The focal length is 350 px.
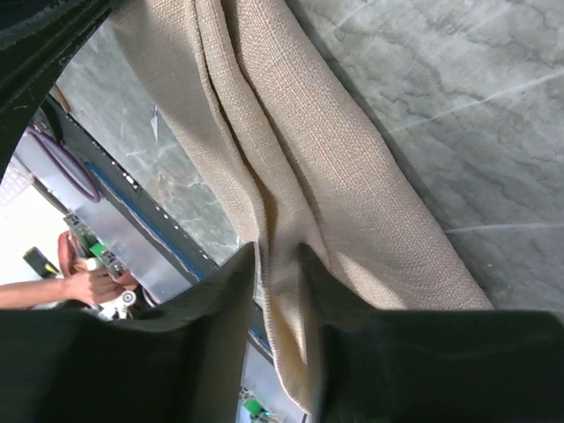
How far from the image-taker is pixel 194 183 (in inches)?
9.11

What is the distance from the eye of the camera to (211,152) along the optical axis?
14.5cm

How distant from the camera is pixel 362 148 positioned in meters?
0.11

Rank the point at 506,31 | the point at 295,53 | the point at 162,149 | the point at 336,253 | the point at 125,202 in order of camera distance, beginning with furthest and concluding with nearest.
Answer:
the point at 125,202 > the point at 162,149 > the point at 336,253 > the point at 295,53 > the point at 506,31

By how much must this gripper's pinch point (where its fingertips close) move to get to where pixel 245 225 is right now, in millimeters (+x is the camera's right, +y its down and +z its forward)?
(-15, -11, 11)

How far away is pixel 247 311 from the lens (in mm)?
125

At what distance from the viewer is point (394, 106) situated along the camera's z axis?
101 mm

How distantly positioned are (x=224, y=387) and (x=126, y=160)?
26.2cm

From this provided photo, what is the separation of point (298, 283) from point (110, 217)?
0.43 metres

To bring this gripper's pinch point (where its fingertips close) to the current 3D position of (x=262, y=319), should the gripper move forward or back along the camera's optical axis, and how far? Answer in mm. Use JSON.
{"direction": "forward", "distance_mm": 174}

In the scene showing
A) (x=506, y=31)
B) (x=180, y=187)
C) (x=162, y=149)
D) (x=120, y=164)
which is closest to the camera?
(x=506, y=31)

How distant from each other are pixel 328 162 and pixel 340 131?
1.1cm

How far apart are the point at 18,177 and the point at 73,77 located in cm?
80.9

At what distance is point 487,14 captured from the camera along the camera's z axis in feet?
0.24

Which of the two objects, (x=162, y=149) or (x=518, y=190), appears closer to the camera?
(x=518, y=190)

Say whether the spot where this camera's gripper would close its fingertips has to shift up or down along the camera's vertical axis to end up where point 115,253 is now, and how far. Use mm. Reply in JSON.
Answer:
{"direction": "down", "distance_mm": 74}

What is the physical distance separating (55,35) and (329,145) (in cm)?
9.5

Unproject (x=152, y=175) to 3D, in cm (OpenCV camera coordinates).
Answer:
(-10.9, -2.7, 27.6)

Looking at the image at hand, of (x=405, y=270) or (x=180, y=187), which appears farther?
(x=180, y=187)

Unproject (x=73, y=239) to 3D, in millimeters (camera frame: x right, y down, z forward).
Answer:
(-556, 77, 886)

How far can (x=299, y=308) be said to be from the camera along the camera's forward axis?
0.15 metres

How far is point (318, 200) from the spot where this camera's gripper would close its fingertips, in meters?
0.03

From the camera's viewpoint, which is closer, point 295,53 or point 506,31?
point 506,31

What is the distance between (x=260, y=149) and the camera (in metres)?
0.12

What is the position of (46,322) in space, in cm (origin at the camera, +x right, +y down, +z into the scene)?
(-2.4, 1.1, 3.3)

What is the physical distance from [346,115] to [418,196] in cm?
3.5

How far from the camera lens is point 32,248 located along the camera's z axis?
2.19 metres
